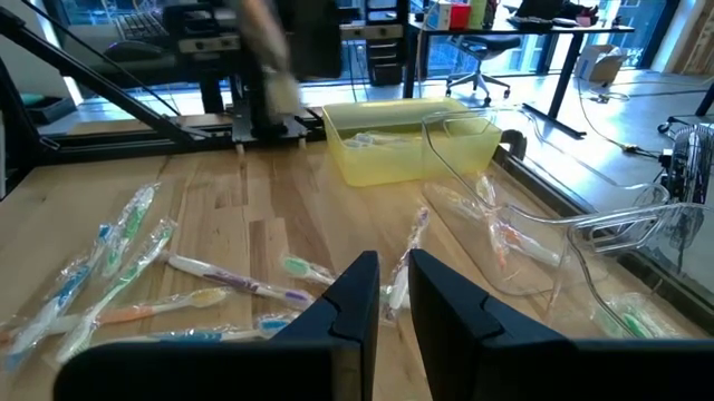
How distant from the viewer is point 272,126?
2.077ft

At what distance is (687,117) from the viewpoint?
293.1cm

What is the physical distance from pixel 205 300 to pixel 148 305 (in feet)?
0.169

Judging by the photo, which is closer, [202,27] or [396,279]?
[202,27]

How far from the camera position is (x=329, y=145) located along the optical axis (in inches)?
24.41

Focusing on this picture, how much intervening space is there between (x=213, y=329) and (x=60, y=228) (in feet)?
0.880

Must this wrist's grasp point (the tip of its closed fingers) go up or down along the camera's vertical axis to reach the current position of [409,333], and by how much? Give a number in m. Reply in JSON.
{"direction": "down", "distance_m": 0.102}

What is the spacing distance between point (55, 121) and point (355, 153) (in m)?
3.310

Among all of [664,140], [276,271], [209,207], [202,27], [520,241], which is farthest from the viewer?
[664,140]

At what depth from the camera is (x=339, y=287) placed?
3.08 inches

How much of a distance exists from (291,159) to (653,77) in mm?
5112

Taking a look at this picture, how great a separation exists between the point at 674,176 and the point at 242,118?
179.0cm

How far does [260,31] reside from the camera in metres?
0.262

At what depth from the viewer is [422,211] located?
48.3cm

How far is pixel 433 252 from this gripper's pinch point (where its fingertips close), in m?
0.318

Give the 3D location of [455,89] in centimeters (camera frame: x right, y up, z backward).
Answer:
(91.3, 110.3, -360.8)

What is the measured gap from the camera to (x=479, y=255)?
0.410m

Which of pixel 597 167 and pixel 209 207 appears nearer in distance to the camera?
pixel 209 207

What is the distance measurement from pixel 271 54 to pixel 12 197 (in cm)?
46.8

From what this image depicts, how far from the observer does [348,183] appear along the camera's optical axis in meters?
0.535

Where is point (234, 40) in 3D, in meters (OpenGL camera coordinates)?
(-0.108, 0.133, -0.299)

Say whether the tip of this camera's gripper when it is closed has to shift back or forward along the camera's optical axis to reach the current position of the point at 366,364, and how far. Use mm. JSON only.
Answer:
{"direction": "back", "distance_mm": 44}

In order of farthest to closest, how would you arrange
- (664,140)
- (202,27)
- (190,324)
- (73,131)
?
(664,140)
(73,131)
(190,324)
(202,27)

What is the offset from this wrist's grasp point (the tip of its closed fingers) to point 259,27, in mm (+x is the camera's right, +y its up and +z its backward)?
(-87, 144, -152)

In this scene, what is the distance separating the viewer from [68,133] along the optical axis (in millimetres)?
619

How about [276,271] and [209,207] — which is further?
[209,207]

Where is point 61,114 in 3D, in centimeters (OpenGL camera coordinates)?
(-238.8, 67.7, -282.1)
